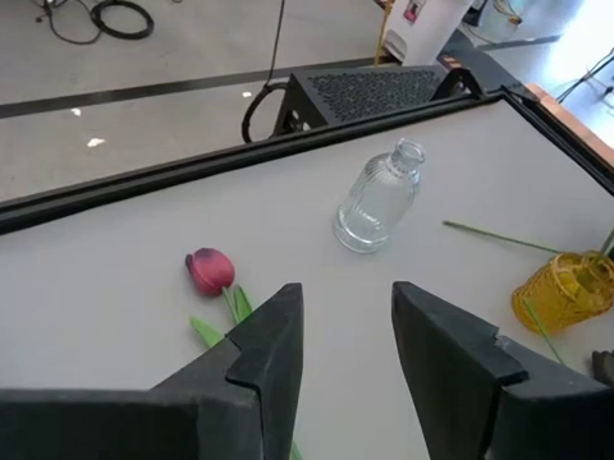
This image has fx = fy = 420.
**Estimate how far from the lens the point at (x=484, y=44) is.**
9.9 ft

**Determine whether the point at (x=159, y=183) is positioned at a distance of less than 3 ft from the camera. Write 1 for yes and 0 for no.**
1

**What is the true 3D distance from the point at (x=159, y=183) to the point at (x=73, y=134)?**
4.4 ft

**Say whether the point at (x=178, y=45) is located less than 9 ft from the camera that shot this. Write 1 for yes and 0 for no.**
1

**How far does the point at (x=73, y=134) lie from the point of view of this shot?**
4.9 ft

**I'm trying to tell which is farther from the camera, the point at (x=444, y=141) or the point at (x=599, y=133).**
The point at (x=599, y=133)

